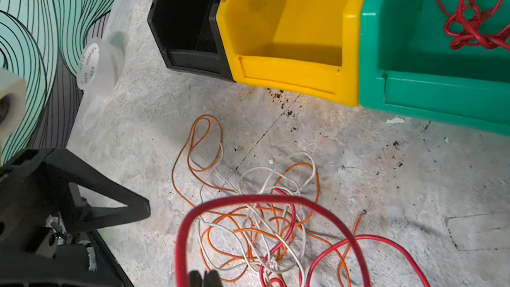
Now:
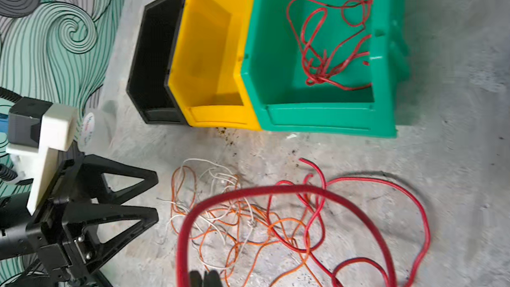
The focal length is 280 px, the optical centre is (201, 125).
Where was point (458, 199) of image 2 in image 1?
out of view
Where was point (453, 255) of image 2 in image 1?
out of view
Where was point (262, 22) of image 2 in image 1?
out of view
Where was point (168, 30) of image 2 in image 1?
out of view
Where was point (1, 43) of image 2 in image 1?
out of view
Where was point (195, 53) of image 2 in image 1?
out of view
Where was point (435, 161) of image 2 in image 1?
out of view
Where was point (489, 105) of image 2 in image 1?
out of view
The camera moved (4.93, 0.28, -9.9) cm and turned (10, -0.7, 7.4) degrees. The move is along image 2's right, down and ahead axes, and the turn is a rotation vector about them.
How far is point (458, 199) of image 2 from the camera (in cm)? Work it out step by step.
Same point in image 1: out of view, so can't triangulate
Depth by eye: about 19.7 cm
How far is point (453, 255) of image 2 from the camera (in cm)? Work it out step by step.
Same point in image 1: out of view, so can't triangulate
Depth by eye: about 19.3 cm
